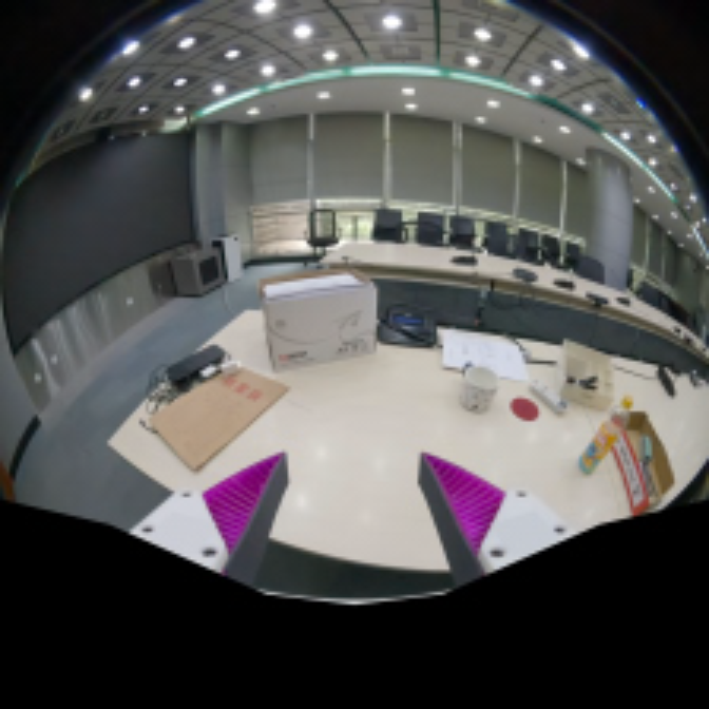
Is the camera more than 0.41 metres away from the counter at (349, 428)?
yes

In this picture, how far from the camera is pixel (226, 153), in m?
Estimated at 3.27 metres.

What's the distance between pixel (226, 153) and the counter at (349, 428), in m?
My estimate is 4.87 metres.

